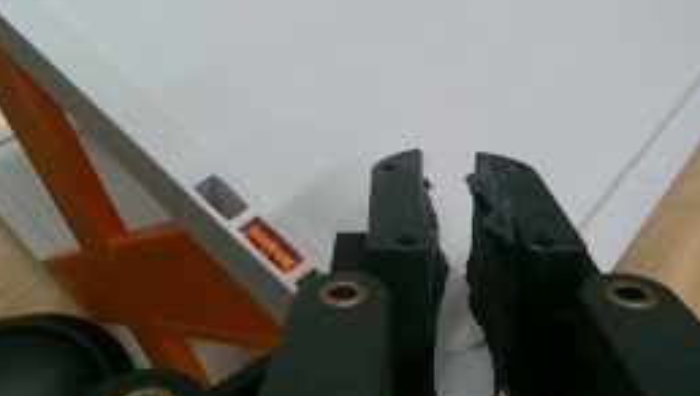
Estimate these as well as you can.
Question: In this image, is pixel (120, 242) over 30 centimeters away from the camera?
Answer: nope

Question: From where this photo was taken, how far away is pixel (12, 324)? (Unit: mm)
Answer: 235 millimeters

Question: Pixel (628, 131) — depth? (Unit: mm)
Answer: 144 millimeters

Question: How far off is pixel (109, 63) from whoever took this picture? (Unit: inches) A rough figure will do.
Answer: 5 inches

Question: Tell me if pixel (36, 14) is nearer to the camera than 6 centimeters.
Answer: nope

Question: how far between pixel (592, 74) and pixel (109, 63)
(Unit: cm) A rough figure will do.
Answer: 12 centimeters

